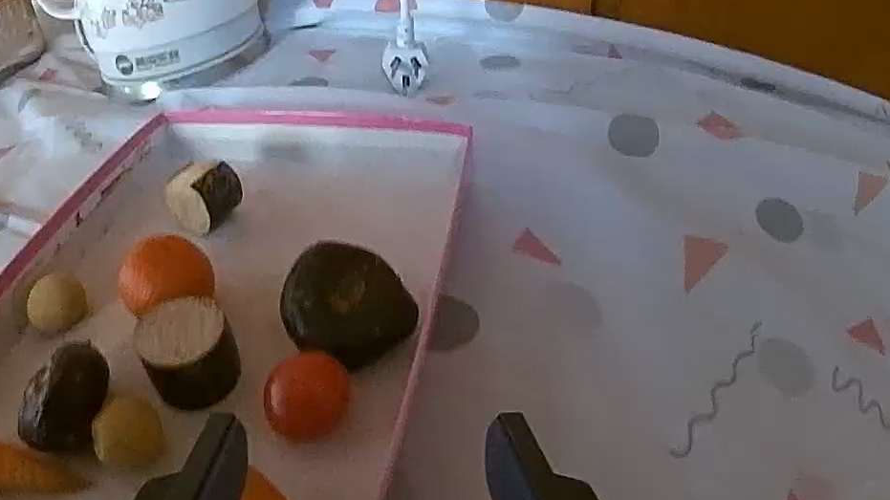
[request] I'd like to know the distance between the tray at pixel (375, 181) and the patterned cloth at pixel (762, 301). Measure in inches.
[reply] 8.0 in
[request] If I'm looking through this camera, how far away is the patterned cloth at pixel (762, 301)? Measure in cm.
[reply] 23.0 cm
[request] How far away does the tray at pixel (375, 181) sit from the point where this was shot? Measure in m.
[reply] 0.301 m
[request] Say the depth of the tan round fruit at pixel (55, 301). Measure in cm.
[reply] 22.8 cm
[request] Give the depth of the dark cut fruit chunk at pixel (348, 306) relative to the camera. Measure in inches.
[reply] 8.1 in
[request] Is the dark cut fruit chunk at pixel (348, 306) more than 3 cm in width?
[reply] yes
